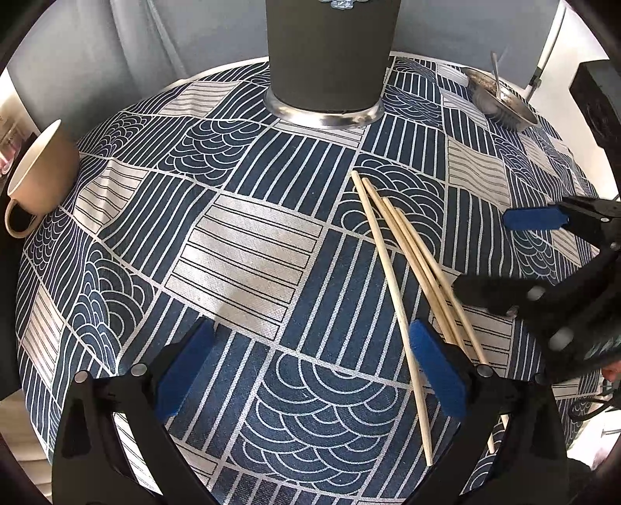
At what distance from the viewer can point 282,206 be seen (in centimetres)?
15.1

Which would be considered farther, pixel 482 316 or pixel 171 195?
pixel 171 195

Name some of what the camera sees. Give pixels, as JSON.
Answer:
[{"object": "blue patterned tablecloth", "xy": [248, 248]}, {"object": "beige mug", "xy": [39, 175]}, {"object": "spoon", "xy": [496, 72]}, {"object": "tall black utensil holder", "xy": [330, 58]}]

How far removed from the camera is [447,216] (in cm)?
15.0

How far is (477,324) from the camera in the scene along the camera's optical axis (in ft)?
0.394

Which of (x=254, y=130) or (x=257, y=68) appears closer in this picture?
(x=254, y=130)

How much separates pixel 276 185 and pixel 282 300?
7.8 cm

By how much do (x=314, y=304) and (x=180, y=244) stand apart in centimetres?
9.2

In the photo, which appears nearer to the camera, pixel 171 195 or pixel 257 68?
pixel 171 195

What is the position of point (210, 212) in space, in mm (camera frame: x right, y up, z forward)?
(-65, 28, 147)

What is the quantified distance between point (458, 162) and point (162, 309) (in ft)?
0.830

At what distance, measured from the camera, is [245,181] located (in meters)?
0.159

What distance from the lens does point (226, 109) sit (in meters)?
0.197

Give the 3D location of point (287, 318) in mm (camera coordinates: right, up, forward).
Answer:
(-11, -34, 123)

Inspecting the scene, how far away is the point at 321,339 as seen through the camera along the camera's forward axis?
120 millimetres

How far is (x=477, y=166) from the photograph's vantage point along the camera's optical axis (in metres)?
0.171

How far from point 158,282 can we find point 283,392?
3.86 inches

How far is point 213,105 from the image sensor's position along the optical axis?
201 millimetres
